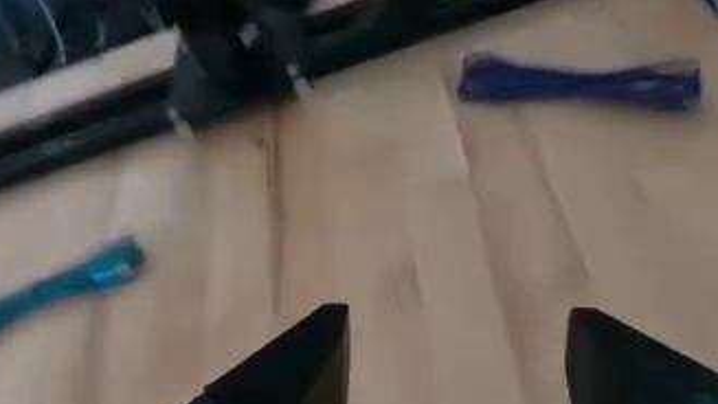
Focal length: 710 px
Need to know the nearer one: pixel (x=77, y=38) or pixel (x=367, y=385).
pixel (x=367, y=385)
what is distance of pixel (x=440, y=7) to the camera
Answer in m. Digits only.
0.595
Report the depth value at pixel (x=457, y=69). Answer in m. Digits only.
0.554
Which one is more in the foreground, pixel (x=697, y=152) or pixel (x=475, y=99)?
pixel (x=697, y=152)
